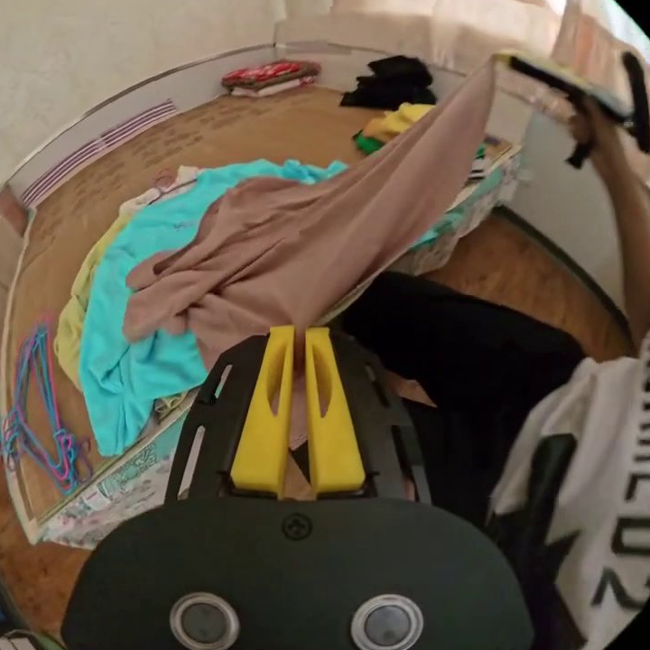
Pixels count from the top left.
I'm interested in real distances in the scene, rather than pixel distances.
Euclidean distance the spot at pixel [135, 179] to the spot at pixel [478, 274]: 1702 millimeters
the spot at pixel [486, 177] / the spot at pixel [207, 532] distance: 1025 millimeters
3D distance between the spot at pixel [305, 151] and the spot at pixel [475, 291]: 999 millimeters
